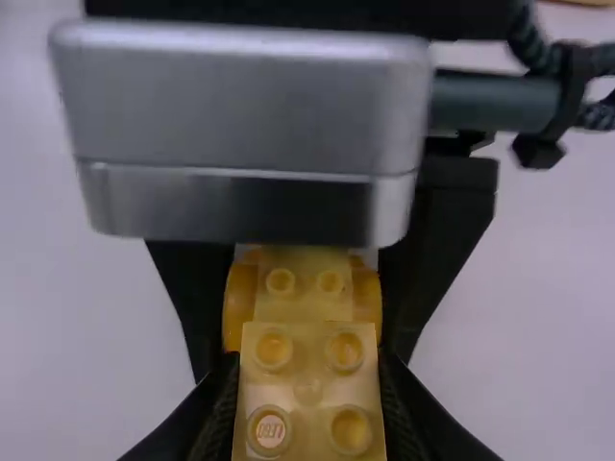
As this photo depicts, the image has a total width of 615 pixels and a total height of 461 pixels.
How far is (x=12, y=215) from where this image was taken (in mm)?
175

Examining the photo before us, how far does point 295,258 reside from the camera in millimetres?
109

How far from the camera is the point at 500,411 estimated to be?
151 millimetres

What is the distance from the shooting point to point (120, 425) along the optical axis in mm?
136

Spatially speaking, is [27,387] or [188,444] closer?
[188,444]

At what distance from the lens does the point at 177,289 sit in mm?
117

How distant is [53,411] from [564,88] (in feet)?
0.604

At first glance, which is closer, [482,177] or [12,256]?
[482,177]

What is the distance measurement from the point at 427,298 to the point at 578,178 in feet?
0.562

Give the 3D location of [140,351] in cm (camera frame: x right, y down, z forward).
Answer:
(-6.7, 4.7, 15.0)

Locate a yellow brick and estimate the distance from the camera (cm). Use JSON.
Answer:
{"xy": [307, 385], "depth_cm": 8.3}

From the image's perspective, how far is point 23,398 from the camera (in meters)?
0.138

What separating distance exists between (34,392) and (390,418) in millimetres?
135

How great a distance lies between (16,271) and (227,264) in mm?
109

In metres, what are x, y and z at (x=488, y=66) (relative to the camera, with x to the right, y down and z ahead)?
(0.130, -0.122, 0.270)

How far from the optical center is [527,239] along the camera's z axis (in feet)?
0.642

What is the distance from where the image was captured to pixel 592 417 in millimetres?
153
